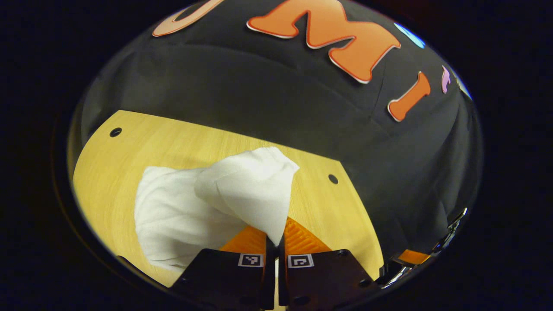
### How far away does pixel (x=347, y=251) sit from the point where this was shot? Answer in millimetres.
61 mm

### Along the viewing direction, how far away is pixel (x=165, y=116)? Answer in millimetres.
383 mm

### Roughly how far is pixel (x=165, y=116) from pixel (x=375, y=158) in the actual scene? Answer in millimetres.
911 mm

